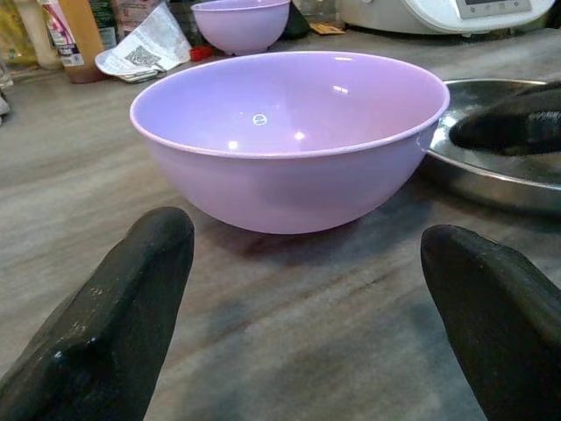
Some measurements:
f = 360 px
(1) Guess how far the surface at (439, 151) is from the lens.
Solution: approximately 8.8 inches
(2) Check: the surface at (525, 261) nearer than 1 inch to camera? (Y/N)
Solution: N
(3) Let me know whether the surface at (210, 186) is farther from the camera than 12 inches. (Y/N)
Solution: N
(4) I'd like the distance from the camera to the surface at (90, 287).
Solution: approximately 2.5 inches
